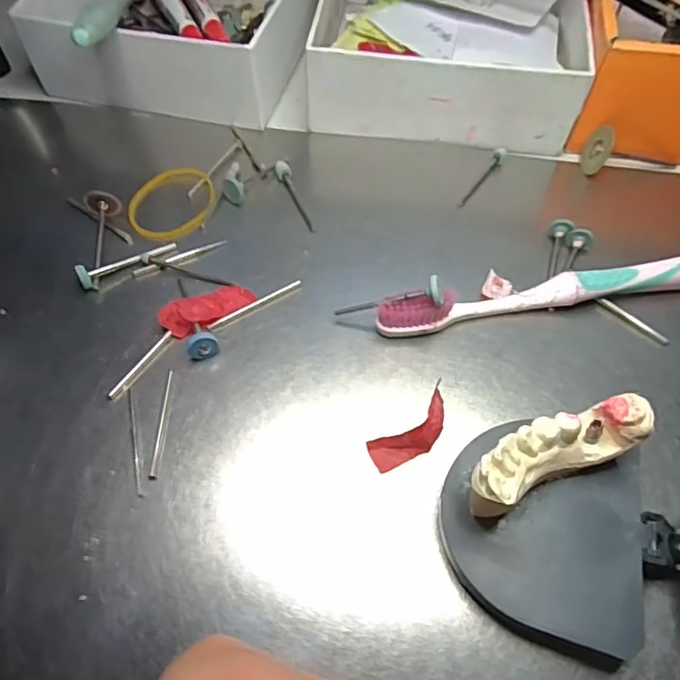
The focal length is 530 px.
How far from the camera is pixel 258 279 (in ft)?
0.756

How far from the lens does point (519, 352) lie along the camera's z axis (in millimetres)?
210

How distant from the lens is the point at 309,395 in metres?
0.200

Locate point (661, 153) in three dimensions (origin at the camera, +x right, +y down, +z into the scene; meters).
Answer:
(0.157, -0.088, 0.278)

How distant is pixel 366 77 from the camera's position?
0.272 m

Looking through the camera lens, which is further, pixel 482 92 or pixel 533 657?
pixel 482 92

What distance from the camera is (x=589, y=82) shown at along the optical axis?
257 mm

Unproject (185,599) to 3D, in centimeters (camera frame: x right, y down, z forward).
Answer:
(-5.0, 8.3, 15.6)

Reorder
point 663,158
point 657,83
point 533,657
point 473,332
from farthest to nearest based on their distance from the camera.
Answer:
point 663,158, point 657,83, point 473,332, point 533,657

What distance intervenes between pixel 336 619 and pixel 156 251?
0.559 feet

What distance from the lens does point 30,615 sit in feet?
0.508

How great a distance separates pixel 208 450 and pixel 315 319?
2.72 inches

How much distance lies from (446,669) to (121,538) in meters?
0.112

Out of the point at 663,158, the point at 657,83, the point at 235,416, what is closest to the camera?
the point at 235,416

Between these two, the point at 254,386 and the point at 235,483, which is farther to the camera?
the point at 254,386

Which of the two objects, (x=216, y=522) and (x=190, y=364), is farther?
(x=190, y=364)

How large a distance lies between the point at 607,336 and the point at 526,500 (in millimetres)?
86

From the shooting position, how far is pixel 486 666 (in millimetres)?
147

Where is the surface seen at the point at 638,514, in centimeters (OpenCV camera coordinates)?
(9.2, 5.5, 16.1)

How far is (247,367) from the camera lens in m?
0.206

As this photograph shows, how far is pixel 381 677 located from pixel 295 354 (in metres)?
0.118

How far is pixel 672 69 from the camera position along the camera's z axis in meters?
0.249

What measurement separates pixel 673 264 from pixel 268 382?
169 mm
